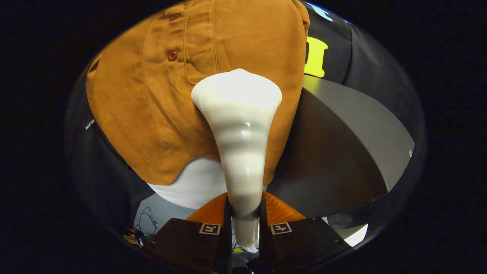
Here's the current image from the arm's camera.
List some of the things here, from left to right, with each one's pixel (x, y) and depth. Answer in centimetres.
1. yellow plastic object: [212, 212]; 9.2 cm
2. yellow plastic object: [278, 211]; 9.3 cm

